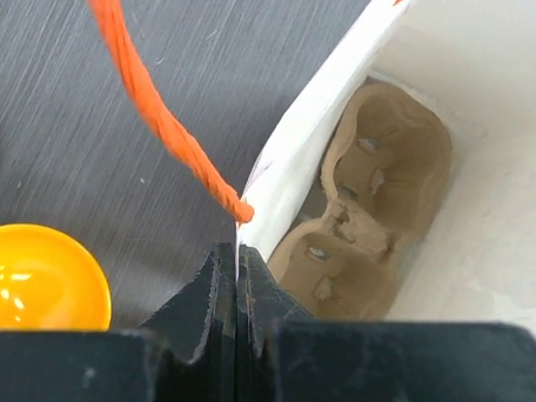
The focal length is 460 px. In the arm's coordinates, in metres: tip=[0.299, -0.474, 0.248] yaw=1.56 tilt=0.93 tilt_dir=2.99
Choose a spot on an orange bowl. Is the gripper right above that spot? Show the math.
Orange bowl: pixel (17, 275)
Going straight down, the gripper lands at: (183, 230)
Gap right in the picture ≈ -0.118 m
Gap up in the picture ≈ -0.030 m
Picture right, in the arm's axes = (cos(yaw), sin(yaw)) = (cos(1.56), sin(1.56)) = (0.011, 1.000)
Picture up, in the arm's axes = (-sin(yaw), cos(yaw)) = (-1.000, 0.011)
Move = gap right × picture right + gap up × picture up = -0.118 × (0.011, 1.000) + (-0.030) × (-1.000, 0.011) = (0.029, -0.118) m
Goal = tip + move = (0.299, -0.474) + (0.029, -0.118) = (0.328, -0.592) m
Distance to move = √(0.029² + (-0.118)²) = 0.122 m
Lined up (within 0.02 m)? 0.122 ≥ 0.02, so no
